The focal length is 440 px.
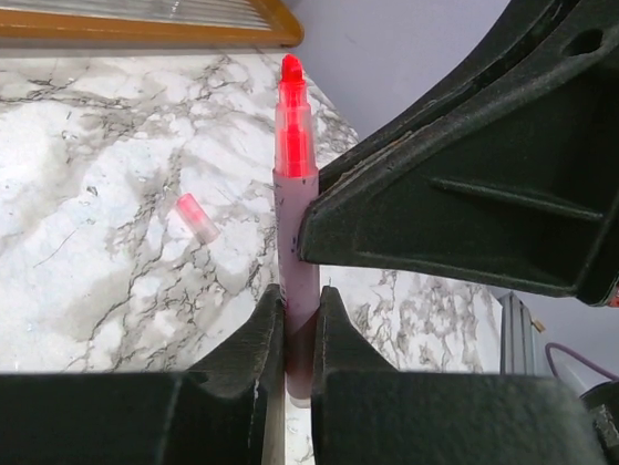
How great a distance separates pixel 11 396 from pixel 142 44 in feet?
1.441

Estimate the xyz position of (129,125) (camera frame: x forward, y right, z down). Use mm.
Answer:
(344, -141, -83)

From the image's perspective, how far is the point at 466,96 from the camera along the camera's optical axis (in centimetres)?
11.3

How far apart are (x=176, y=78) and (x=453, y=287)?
435 mm

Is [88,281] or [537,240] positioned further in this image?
[88,281]

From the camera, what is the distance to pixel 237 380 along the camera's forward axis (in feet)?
0.240

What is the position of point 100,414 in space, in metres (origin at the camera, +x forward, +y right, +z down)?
(0.033, -0.016, 0.014)

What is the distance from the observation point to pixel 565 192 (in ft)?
0.388

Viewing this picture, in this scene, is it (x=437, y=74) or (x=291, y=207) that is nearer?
(x=291, y=207)

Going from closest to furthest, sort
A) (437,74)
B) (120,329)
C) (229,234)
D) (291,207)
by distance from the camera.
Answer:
(291,207) < (120,329) < (229,234) < (437,74)

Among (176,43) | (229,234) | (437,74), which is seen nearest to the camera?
(229,234)

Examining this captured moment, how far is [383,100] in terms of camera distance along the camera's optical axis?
0.670m

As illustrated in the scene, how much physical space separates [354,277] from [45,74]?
31.0 cm

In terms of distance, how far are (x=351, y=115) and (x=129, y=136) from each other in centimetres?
42.8

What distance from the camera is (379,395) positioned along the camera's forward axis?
3.3cm

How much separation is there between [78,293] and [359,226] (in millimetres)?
197

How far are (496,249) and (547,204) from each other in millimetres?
18

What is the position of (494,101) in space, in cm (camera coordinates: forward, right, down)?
(10.0, 4.3, -3.1)

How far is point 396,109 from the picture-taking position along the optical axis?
66.8 centimetres

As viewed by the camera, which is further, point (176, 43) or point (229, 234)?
point (176, 43)

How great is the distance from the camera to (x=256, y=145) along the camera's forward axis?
0.456 metres

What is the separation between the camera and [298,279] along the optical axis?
11.3 cm

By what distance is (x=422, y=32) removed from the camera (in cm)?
61.7
